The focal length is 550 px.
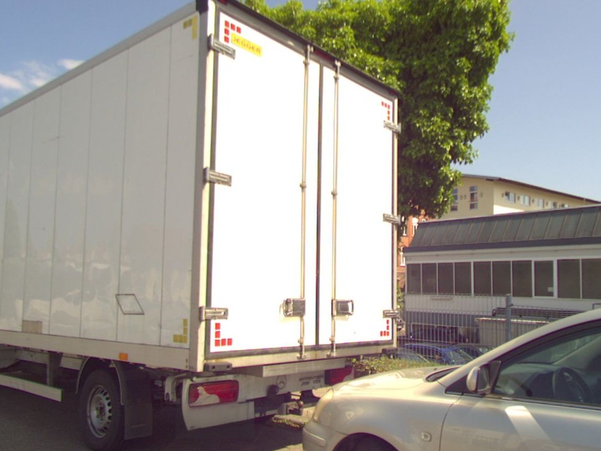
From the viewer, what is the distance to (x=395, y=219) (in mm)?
5240

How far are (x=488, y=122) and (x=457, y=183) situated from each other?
954 millimetres

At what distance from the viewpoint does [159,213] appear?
157 inches

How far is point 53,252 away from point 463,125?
5.39 meters

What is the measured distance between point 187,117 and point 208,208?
26.0 inches

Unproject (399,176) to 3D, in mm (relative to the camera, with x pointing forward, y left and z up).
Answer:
(5408, -962, 466)

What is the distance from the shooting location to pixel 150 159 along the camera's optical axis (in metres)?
4.08

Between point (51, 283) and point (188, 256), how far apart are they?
78.6 inches

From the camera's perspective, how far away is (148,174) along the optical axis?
4.10m

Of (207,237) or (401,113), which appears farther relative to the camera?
(401,113)

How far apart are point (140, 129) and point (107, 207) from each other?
0.70m

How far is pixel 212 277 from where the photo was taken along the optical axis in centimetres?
364

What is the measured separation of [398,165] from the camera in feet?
17.7

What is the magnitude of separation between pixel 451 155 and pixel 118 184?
4725 millimetres

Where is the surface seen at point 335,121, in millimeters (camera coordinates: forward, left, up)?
(4715, -298, 847)

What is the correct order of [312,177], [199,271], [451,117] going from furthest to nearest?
[451,117] > [312,177] > [199,271]

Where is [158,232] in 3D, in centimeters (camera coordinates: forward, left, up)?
(396, 100, -5)

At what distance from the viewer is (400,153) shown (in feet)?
18.0

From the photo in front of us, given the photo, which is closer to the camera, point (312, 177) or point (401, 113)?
point (312, 177)

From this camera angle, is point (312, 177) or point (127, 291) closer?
point (127, 291)

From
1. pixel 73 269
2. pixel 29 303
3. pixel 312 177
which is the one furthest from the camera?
pixel 29 303

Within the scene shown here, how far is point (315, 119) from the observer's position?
4516 mm

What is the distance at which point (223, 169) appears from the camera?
12.4ft
